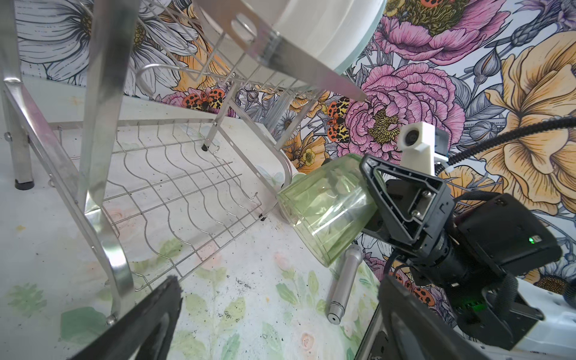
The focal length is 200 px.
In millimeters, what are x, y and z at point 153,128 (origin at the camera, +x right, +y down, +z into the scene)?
(-299, -98, 476)

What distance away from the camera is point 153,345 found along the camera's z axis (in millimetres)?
78

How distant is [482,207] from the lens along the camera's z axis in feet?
0.728

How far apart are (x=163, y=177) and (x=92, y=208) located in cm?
25.9

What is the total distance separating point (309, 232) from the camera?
6.67 inches

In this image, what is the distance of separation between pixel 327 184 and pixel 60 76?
0.595m

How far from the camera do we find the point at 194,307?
11.47 inches

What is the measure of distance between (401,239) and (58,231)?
0.402 meters

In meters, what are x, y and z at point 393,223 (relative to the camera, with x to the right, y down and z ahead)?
(0.103, 0.043, 0.185)

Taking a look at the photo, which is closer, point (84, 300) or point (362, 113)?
point (84, 300)

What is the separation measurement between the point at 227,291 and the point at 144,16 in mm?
546

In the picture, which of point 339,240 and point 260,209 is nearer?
point 339,240

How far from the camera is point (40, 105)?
35.4 centimetres

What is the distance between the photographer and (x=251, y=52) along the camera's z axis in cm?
7.8

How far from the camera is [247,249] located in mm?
407

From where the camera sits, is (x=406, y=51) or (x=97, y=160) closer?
(x=97, y=160)

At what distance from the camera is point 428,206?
0.183 m
